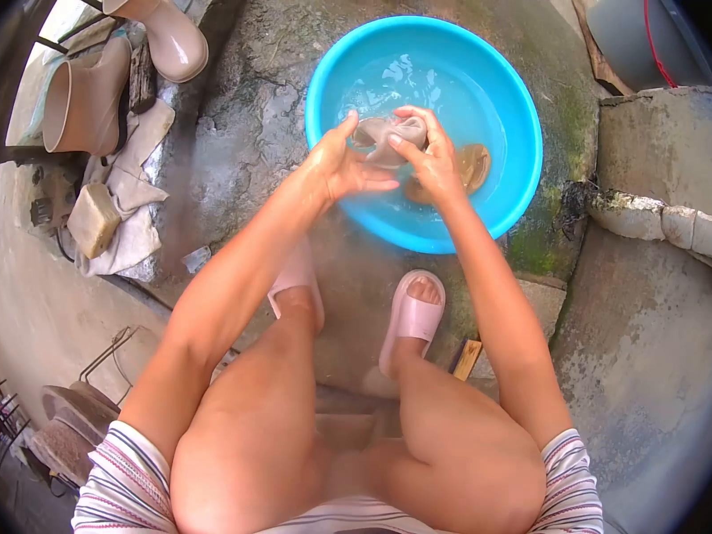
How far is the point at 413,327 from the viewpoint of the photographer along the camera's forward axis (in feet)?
1.654

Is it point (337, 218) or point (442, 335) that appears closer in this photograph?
point (337, 218)

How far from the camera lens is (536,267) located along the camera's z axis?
568mm

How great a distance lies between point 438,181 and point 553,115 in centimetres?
49.6

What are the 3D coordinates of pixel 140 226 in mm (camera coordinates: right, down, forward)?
(-332, -62, 324)

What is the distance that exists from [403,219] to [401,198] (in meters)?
0.042

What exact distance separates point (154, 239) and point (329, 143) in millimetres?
308

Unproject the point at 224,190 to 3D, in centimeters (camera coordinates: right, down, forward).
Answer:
(-24.4, -14.2, 45.2)

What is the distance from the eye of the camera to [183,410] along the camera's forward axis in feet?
0.509

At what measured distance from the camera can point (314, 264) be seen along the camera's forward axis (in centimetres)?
53.7

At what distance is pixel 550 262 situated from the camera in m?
0.558

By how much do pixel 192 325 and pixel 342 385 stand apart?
44.3cm

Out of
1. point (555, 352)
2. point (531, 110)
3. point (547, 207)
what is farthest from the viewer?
point (555, 352)

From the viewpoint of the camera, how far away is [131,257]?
0.335 metres

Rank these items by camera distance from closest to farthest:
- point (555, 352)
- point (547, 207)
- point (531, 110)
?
point (531, 110), point (547, 207), point (555, 352)

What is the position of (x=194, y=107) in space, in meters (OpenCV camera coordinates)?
(-0.283, -0.283, 0.361)

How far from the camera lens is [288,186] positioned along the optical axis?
262mm

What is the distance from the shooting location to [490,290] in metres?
0.283

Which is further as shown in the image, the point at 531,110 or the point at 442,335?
the point at 442,335

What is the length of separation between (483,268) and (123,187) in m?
0.519

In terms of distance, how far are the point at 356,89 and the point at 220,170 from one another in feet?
0.931

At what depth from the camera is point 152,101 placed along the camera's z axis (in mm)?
269
